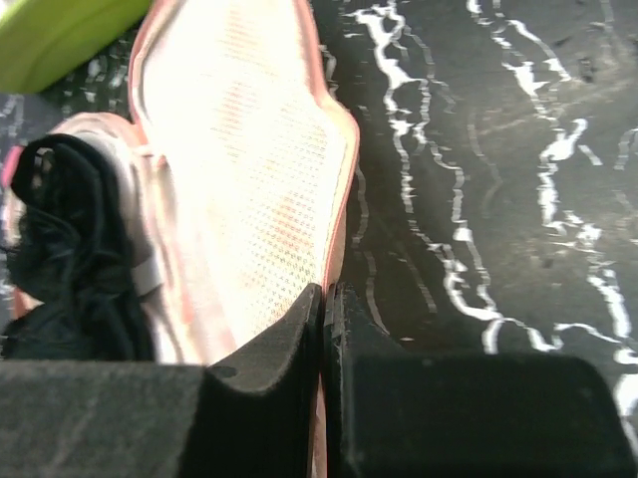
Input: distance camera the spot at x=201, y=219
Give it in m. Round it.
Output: about 0.28 m
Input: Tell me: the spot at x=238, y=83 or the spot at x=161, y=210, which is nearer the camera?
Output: the spot at x=238, y=83
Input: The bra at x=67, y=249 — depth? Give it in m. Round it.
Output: about 0.32 m
